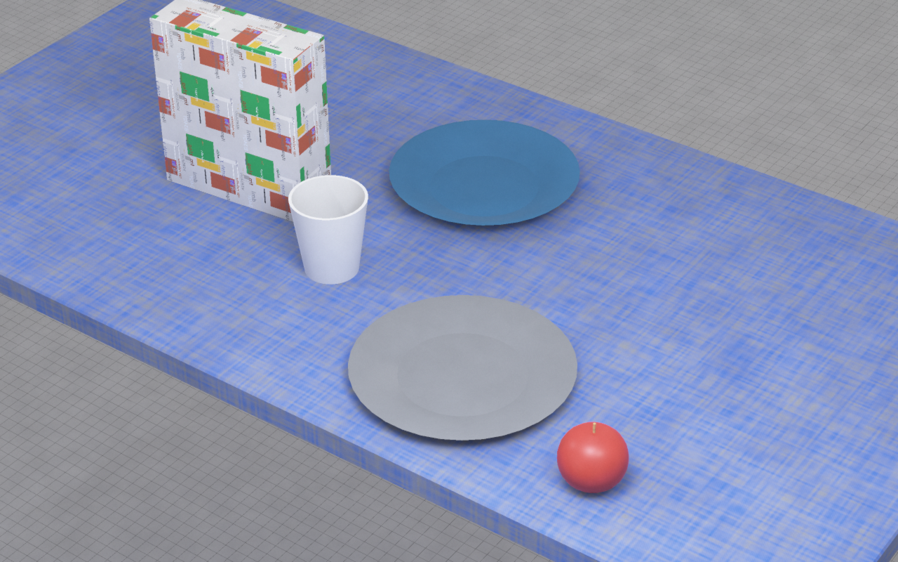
**Question:** Distance between the box at pixel x=240, y=103 and the cup at pixel x=329, y=226 please
**Answer:** Approximately 19 cm

**Question:** I want to know how far the cup at pixel x=329, y=226 is from the camera.
**Answer:** Approximately 196 cm

**Question:** How far away does the plate at pixel x=462, y=367 sit from the point where this was shot?
**Answer:** Approximately 190 cm

**Question:** Is it more than 320 cm from the camera to the box at pixel x=240, y=103?
**Answer:** Nope

**Question:** For this image, determine the depth of pixel x=197, y=69.
**Answer:** Approximately 205 cm

**Question:** Give an estimate of the distance between pixel x=294, y=373 and the plate at pixel x=462, y=367.
**Answer:** Approximately 16 cm

**Question:** How far does the camera sit from pixel x=132, y=111?
**Answer:** Approximately 228 cm

**Question:** please estimate depth for pixel x=343, y=469
**Answer:** Approximately 302 cm

